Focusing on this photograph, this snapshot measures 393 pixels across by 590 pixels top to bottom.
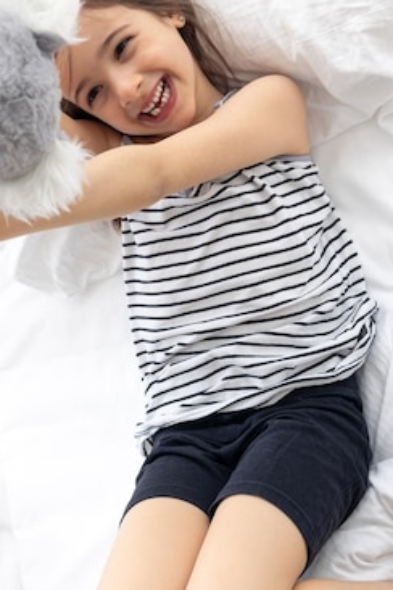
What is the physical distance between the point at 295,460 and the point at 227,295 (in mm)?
203

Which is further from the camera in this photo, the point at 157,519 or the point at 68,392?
the point at 68,392

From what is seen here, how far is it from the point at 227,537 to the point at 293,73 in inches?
21.2

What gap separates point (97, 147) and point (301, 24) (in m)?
0.27

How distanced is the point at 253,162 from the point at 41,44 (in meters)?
0.43

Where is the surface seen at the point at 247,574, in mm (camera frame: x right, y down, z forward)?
(47, 259, 900)

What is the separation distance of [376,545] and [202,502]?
179 mm

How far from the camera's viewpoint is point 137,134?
1125 millimetres

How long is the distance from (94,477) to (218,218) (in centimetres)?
35

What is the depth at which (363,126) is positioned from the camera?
3.89 feet

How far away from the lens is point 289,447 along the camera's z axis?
3.25ft

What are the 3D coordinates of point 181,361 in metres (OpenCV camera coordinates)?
(-0.02, 0.07, 1.08)

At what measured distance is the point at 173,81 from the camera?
3.51 feet

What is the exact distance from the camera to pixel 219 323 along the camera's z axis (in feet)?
3.49

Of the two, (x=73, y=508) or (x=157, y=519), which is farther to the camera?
(x=73, y=508)

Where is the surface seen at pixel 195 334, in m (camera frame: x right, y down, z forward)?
(0.00, 0.04, 1.08)

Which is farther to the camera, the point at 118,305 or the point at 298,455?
the point at 118,305

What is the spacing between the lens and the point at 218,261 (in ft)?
3.54

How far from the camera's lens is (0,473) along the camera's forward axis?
1206 millimetres

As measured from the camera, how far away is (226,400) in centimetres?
105

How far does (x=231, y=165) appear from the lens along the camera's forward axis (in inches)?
40.6
